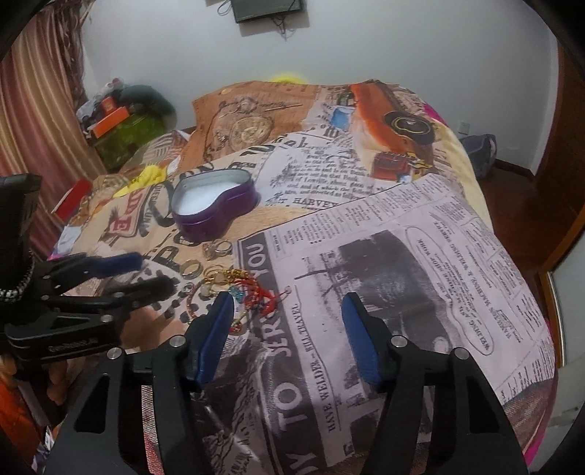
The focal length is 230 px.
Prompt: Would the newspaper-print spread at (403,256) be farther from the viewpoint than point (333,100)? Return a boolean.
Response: False

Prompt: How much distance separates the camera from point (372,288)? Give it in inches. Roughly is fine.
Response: About 6 in.

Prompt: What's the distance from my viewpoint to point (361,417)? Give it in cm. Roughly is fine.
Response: About 9 cm.

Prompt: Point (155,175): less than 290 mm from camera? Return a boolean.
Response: False

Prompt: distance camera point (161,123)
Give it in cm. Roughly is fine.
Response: About 146 cm.

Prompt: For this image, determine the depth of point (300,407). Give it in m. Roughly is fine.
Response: About 0.09 m.

